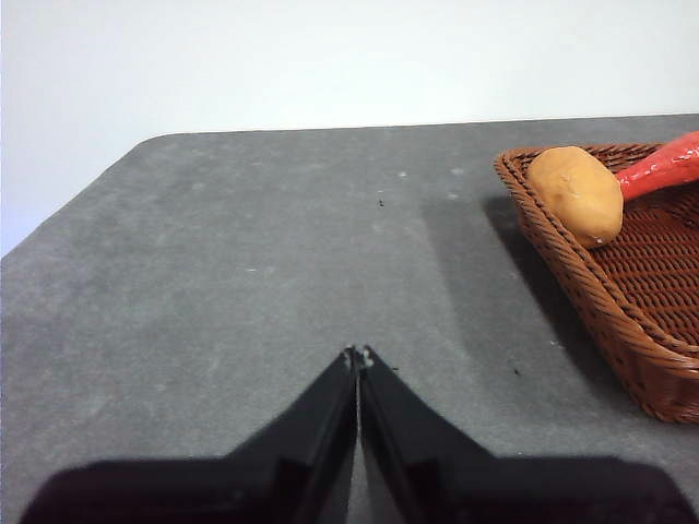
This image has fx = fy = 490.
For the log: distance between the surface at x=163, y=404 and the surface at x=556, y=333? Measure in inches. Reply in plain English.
distance from the surface at x=163, y=404 to the surface at x=556, y=333 is roughly 9.8 inches

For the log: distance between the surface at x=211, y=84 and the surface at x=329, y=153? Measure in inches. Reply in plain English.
distance from the surface at x=211, y=84 to the surface at x=329, y=153 is roughly 8.2 inches

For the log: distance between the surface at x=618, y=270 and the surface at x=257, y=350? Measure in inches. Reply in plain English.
distance from the surface at x=618, y=270 to the surface at x=257, y=350 is roughly 10.4 inches

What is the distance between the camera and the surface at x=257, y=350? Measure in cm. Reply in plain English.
In camera coordinates, the surface at x=257, y=350 has a depth of 32.1 centimetres.

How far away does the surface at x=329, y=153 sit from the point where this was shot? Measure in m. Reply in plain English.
The z-distance from the camera to the surface at x=329, y=153 is 0.653 metres.

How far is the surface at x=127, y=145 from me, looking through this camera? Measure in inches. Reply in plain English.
Looking through the camera, the surface at x=127, y=145 is about 29.4 inches away.

